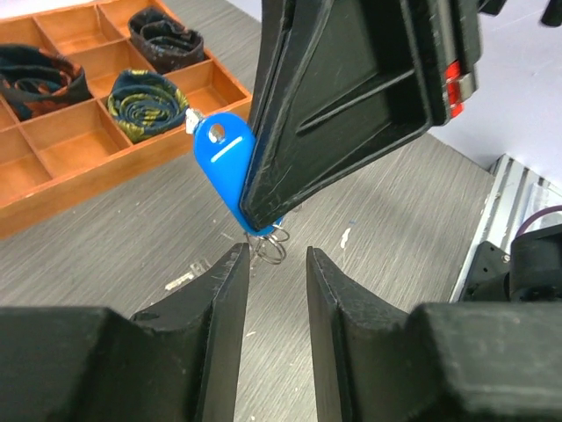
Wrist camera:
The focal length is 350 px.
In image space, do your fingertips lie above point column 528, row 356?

Yes.

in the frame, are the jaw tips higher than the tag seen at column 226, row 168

No.

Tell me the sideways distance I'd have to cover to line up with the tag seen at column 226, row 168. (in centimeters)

1.6 cm to the left, more or less.

